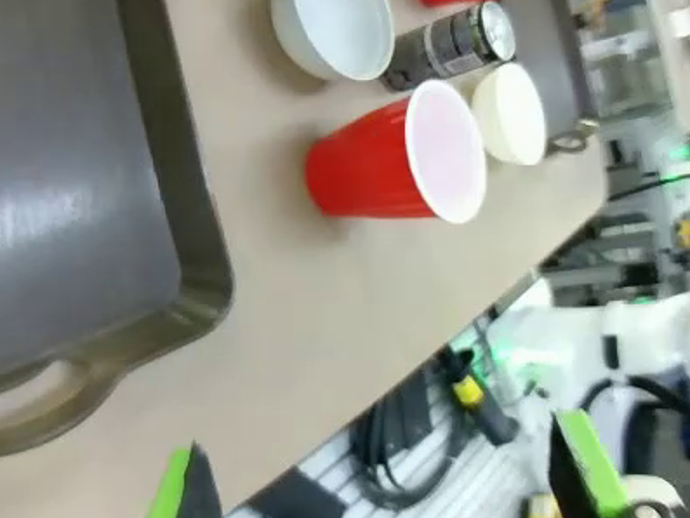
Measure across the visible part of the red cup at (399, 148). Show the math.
Real size ≈ 12.4 cm
Opposite edges: (315, 143), (482, 154)
Size in pixels = √((482 − 315)² + (154 − 143)²) = 167 px
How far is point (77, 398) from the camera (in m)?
0.30
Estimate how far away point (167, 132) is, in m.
0.37
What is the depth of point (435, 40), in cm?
51.6
